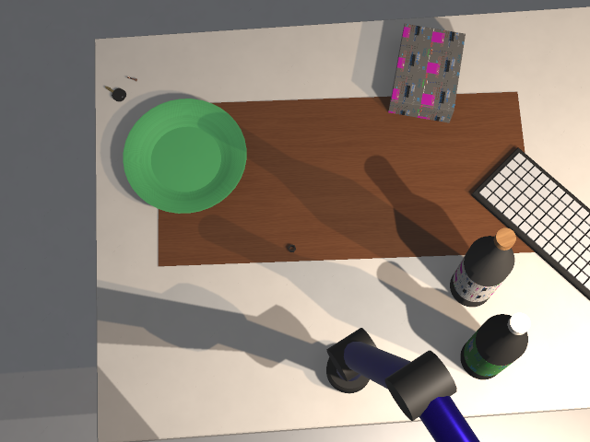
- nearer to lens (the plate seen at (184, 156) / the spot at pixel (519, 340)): spot at pixel (519, 340)
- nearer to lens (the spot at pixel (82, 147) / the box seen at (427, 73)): box seen at (427, 73)
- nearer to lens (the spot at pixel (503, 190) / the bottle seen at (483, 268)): bottle seen at (483, 268)
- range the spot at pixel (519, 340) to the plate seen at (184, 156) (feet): 2.3
